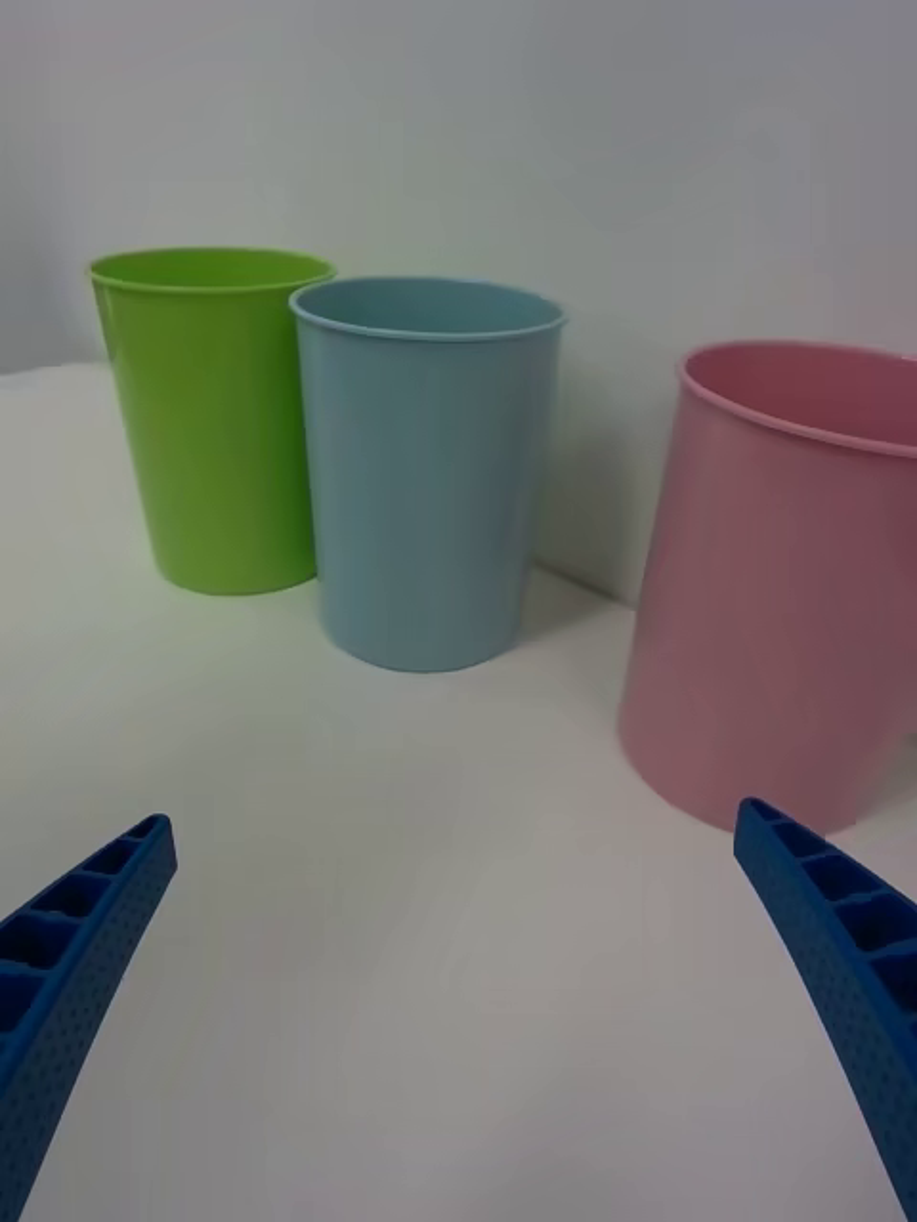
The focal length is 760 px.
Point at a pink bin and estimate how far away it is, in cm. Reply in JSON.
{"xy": [778, 613], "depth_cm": 32.6}
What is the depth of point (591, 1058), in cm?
29.9
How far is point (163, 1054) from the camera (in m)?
0.29
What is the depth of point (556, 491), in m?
0.59
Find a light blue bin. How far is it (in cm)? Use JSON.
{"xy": [428, 440], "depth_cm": 41.3}
